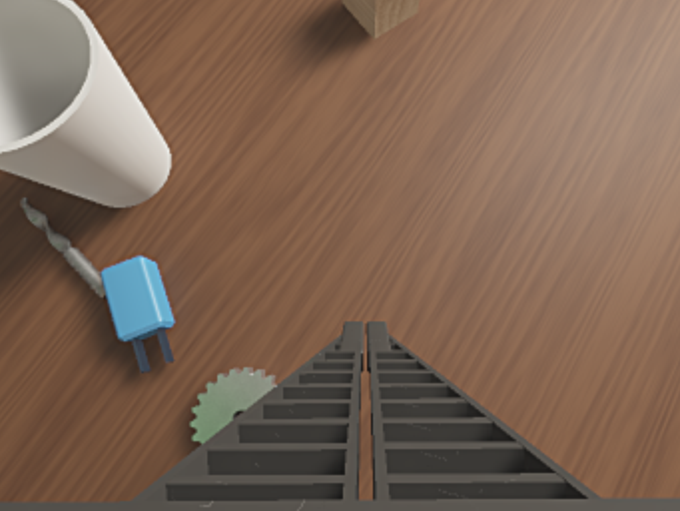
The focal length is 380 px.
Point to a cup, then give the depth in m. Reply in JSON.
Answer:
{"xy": [22, 84], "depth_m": 0.198}

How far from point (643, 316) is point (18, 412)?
13.24 inches

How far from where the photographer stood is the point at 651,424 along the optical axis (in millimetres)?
187

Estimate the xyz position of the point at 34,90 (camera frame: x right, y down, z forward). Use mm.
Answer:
(-149, -82, 203)

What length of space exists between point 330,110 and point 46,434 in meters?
0.233

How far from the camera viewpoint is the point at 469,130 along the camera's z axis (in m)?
0.232

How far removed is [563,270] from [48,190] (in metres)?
0.301

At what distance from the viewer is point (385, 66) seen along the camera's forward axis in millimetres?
246

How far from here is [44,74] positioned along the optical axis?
0.200 m

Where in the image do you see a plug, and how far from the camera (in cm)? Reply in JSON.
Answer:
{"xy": [138, 306], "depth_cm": 20.1}

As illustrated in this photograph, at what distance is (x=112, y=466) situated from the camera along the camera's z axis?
0.198 m

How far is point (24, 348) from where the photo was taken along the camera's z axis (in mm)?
215

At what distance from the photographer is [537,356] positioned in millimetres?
198

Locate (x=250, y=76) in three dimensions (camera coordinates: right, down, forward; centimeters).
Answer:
(-5.4, -11.3, 24.9)

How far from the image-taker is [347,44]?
0.251 metres

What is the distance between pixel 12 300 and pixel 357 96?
0.228 meters
